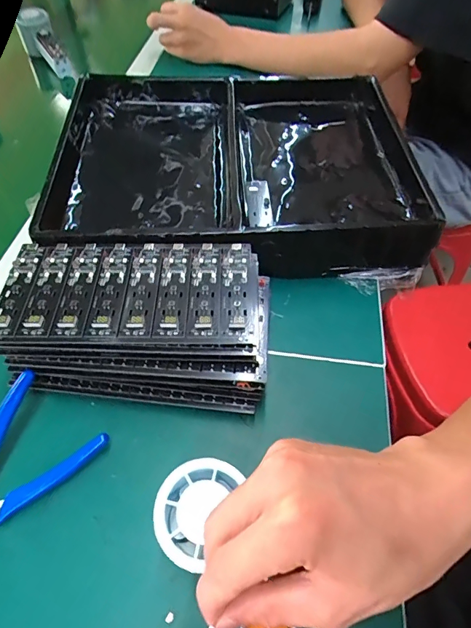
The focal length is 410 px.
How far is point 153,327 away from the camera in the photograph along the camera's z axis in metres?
0.301

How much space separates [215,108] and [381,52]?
29.5cm

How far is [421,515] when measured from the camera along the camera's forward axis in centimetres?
18.3

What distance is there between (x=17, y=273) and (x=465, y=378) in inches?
27.28

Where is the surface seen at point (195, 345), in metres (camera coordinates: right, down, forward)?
(-0.029, 0.023, 0.299)

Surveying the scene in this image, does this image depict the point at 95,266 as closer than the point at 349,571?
No

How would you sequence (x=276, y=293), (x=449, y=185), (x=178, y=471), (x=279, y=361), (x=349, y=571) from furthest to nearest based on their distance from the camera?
(x=449, y=185) > (x=276, y=293) > (x=279, y=361) > (x=178, y=471) > (x=349, y=571)

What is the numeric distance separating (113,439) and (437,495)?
0.224m

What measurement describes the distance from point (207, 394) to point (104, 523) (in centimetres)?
11.5

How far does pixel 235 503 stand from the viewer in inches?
7.72

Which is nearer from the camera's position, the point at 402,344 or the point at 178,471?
the point at 178,471

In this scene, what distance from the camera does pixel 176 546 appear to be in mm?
225

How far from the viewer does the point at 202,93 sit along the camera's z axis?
52.3 cm

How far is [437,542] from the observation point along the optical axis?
0.180m

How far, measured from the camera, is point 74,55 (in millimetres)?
1270

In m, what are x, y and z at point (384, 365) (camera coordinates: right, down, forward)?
(0.127, 0.044, 0.354)

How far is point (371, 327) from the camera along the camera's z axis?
1.251 ft

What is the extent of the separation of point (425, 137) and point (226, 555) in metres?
0.887

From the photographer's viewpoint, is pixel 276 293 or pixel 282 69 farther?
pixel 282 69

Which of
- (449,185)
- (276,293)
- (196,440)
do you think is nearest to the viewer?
(196,440)

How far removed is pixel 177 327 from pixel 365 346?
17.2cm

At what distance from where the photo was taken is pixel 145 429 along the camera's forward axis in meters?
0.321

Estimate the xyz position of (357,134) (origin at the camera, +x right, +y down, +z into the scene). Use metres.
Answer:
(0.154, -0.226, 0.513)
